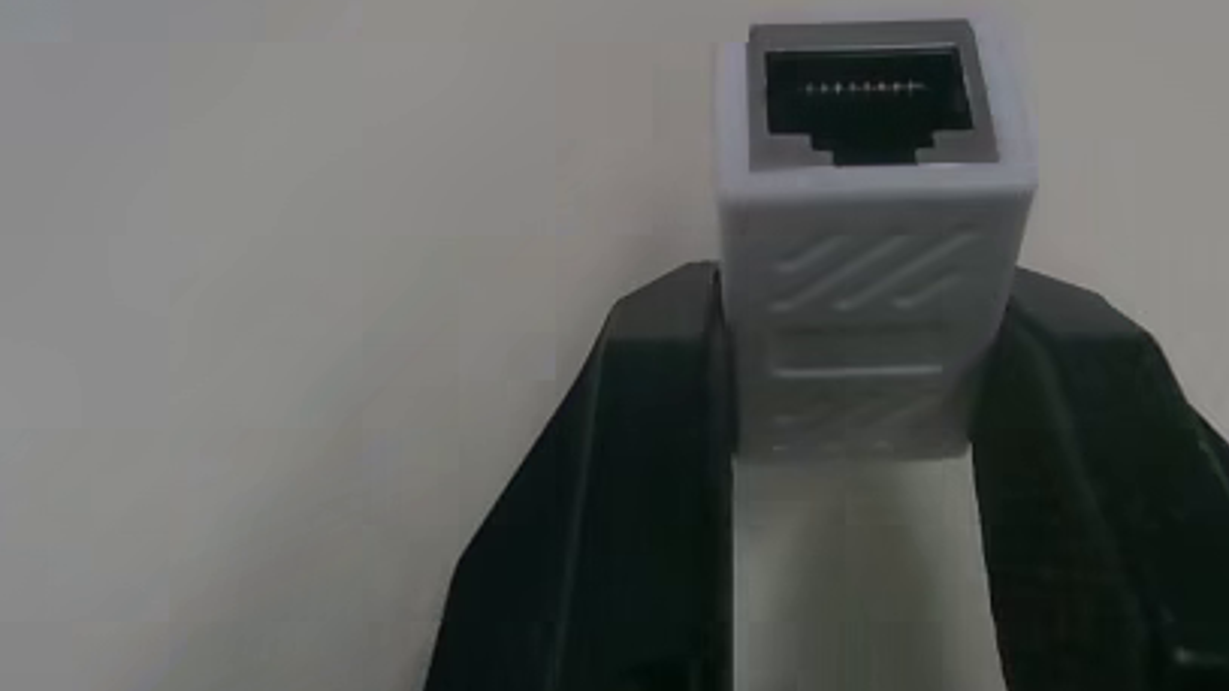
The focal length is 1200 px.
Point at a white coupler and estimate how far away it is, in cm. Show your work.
Location: (871, 218)
Edges: (720, 238), (1022, 238)
Apparent span = 1022 - 720 = 302 px
Physical span ≈ 2.0 cm
Depth = focal length * physical span / apparent span = 1200 * 2.0 / 302 = 7.9 cm
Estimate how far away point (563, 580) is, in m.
0.064
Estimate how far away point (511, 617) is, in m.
0.062
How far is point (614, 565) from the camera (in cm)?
6.4
